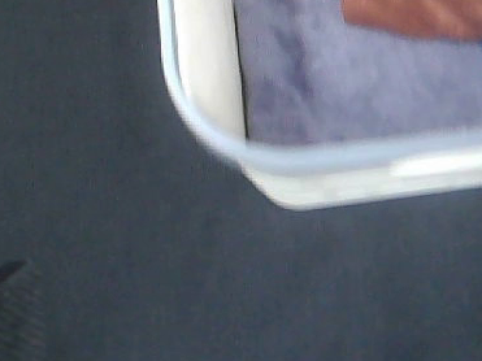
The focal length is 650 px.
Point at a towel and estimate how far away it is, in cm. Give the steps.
Position in the image: (326, 79)
Opposite edges: (242, 66), (479, 43)
Apparent span = √((479 − 242)² + (66 − 43)²) = 238 px
Real span ≈ 15.2 cm
Distance = focal length × real span / apparent span = 650 × 15.2 / 238 = 41.5 cm
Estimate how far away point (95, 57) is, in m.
0.48
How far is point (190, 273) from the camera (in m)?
0.43
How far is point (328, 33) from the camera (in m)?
0.42
